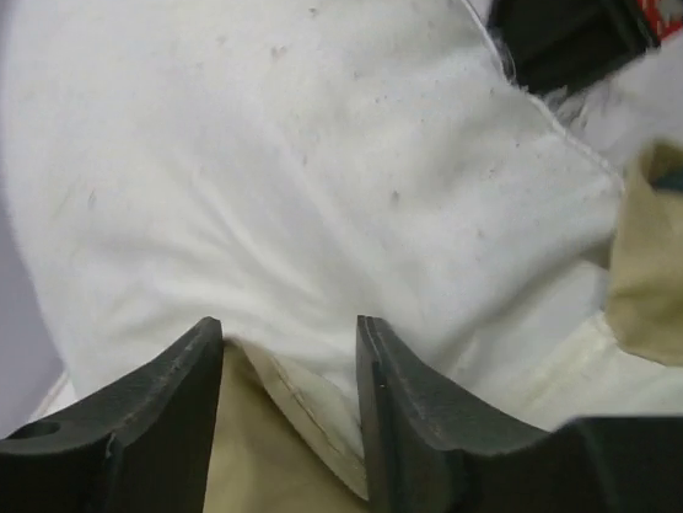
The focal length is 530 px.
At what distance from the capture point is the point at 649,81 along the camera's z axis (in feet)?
1.396

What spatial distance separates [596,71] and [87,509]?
0.721 feet

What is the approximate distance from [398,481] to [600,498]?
2.25 inches

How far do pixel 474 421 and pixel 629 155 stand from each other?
0.384m

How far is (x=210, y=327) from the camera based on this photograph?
135 mm

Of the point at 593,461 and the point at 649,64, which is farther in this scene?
the point at 649,64

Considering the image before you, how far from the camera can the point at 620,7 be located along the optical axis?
7.60 inches

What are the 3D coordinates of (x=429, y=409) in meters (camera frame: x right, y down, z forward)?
(0.014, 0.024, 0.084)

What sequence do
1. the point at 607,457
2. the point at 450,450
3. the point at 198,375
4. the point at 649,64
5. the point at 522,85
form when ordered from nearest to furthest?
the point at 607,457
the point at 450,450
the point at 198,375
the point at 522,85
the point at 649,64

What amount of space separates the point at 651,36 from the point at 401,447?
0.180m

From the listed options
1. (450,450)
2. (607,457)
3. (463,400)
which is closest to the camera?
(607,457)

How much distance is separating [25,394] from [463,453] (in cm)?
60.9

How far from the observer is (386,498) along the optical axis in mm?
102

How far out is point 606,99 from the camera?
43.4 cm

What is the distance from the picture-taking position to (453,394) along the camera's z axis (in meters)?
0.091

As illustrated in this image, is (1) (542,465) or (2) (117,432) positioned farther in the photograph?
(2) (117,432)

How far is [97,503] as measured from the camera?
6.1 cm

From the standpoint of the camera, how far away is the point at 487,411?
8.3cm

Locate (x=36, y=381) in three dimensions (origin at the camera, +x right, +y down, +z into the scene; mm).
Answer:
(-324, 133, 545)

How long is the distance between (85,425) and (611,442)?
68 millimetres

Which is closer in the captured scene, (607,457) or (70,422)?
(607,457)

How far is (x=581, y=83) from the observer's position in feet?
0.697

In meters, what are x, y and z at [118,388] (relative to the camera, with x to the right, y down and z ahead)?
(-0.040, 0.023, 0.092)
